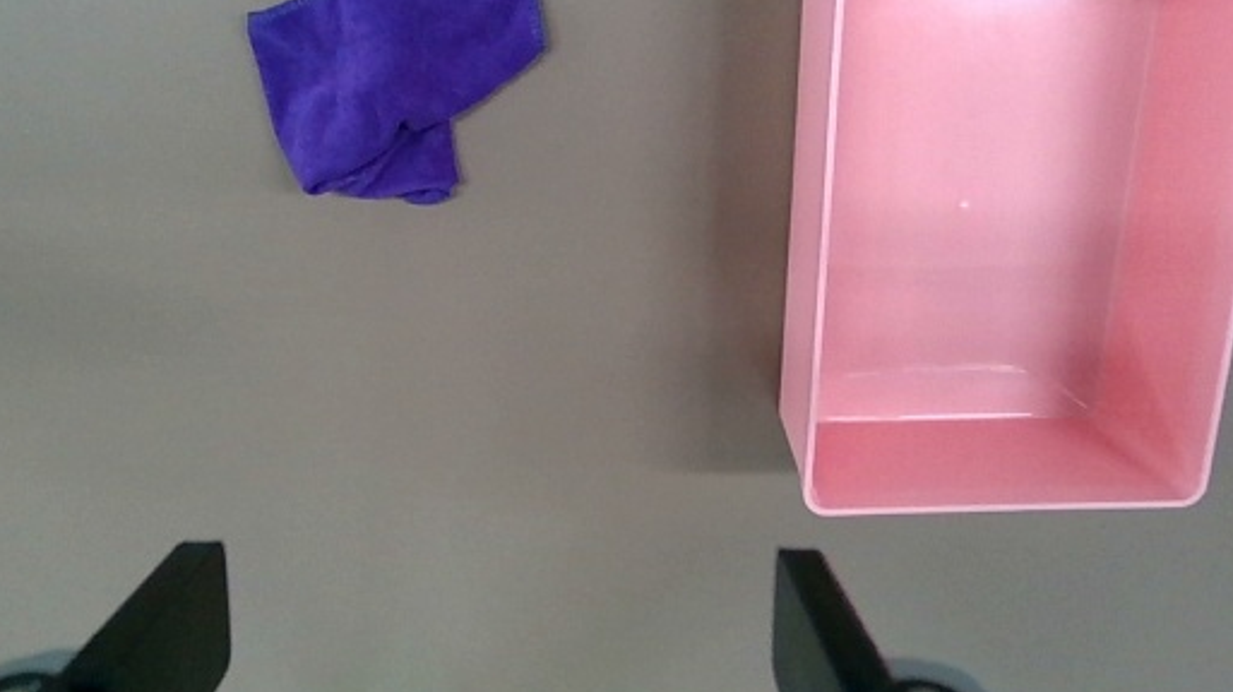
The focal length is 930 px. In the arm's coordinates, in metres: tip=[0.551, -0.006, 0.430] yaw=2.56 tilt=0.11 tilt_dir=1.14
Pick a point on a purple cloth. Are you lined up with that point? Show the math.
Purple cloth: at (388, 51)
Going straight down, the gripper lands at: (537, 170)
Offset right in the image ≈ -0.087 m
Offset up in the image ≈ 0.076 m
Image right, in the arm's axes = (cos(yaw), sin(yaw)) = (cos(2.56), sin(2.56)) = (-0.836, 0.549)
Image up, in the arm's axes = (-sin(yaw), cos(yaw)) = (-0.549, -0.836)
Move = offset right × image right + offset up × image up = -0.087 × (-0.836, 0.549) + 0.076 × (-0.549, -0.836) = (0.031, -0.111) m
Goal = tip + move = (0.551, -0.006) + (0.031, -0.111) = (0.582, -0.117) m
Length of the move = √(0.031² + (-0.111)²) = 0.115 m
Lined up (within 0.02 m)? 0.115 ≥ 0.02, so no
